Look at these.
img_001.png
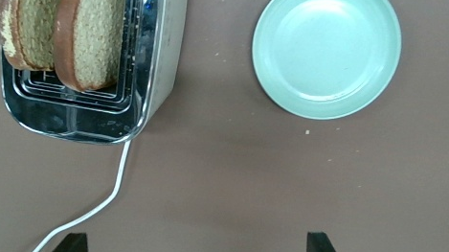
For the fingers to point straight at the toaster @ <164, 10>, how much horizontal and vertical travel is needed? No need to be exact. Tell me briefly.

About 5cm to the left and 13cm up.

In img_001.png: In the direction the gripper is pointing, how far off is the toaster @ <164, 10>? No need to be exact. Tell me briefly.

It's 20cm.

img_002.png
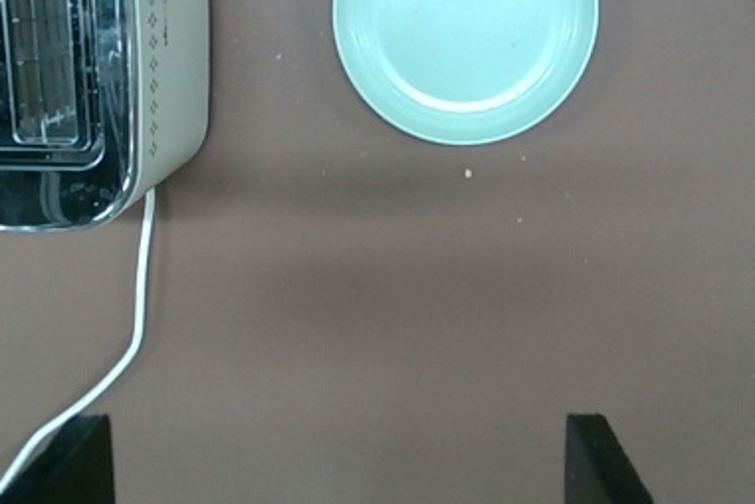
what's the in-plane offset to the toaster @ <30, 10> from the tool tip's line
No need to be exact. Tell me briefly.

Roughly 20cm to the left and 11cm up.

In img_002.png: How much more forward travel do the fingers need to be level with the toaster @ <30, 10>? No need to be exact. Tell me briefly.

Estimated 29cm.

